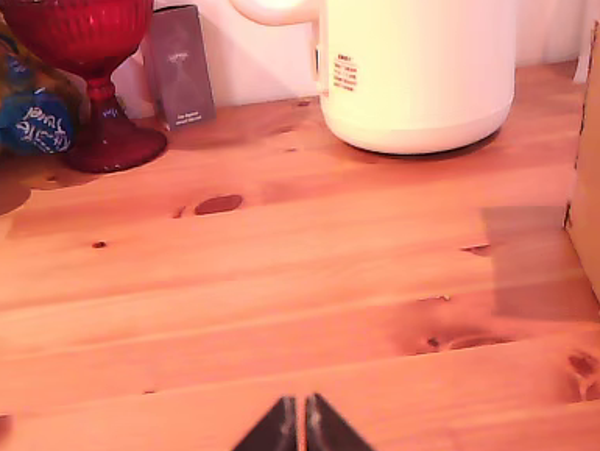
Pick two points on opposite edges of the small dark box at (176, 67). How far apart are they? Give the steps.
Real size ≈ 10.7 cm
Endpoints: (165, 6), (187, 124)
Size in pixels = √((187 - 165)² + (124 - 6)²) = 120 px
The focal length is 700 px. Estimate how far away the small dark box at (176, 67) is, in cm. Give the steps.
Distance = focal length · real size / size in pixels = 700 · 10.7 / 120 = 62.4 cm
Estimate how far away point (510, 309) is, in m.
0.364
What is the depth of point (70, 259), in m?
0.468
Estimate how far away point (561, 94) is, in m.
0.623
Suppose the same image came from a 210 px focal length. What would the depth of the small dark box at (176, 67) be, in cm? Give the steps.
Distance = focal length · real size / size in pixels = 210 · 10.7 / 120 = 18.7 cm
